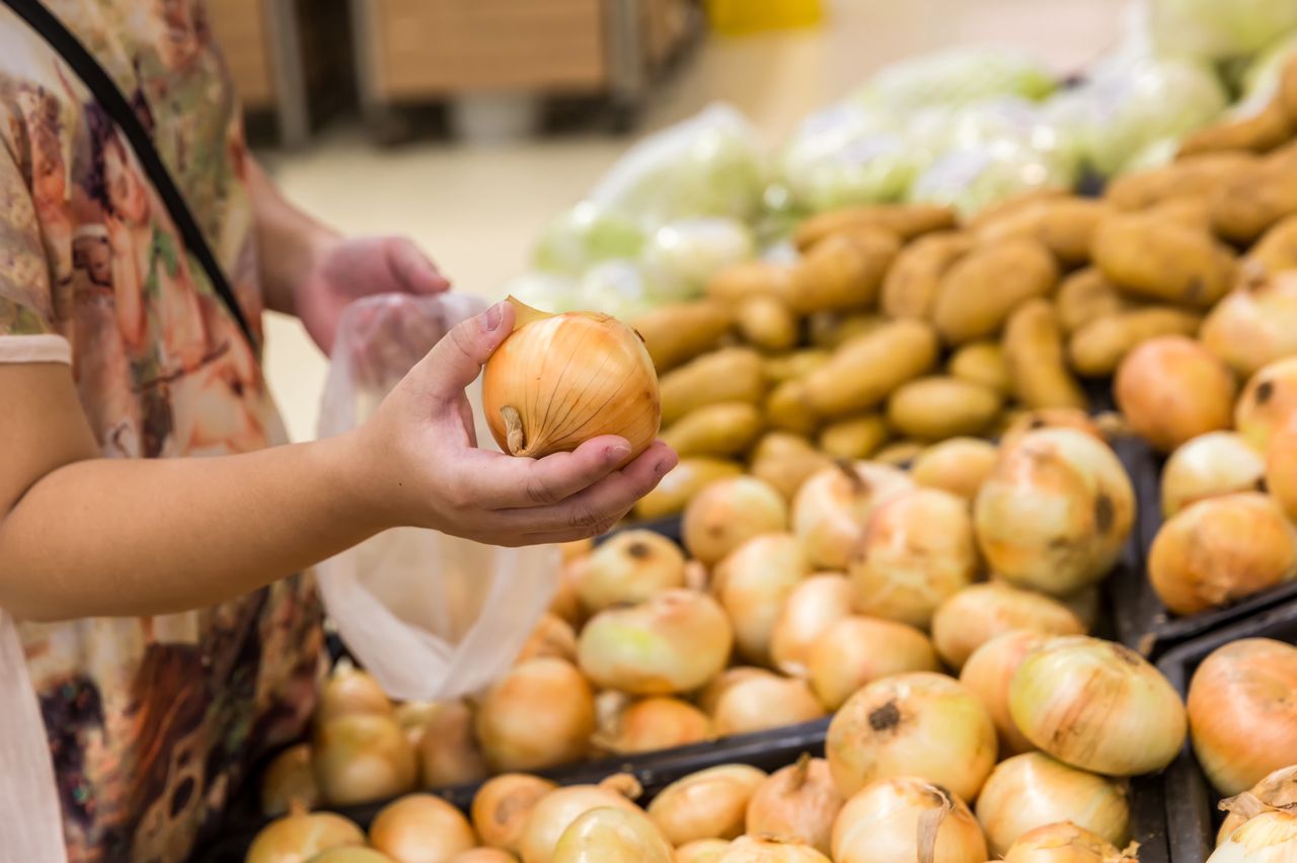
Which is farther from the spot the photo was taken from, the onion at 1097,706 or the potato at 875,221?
The potato

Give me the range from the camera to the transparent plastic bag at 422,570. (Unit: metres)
1.105 m

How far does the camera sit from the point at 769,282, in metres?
1.510 m

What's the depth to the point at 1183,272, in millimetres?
1279 mm

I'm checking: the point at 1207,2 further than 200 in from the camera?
Nope

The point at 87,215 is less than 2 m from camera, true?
Yep

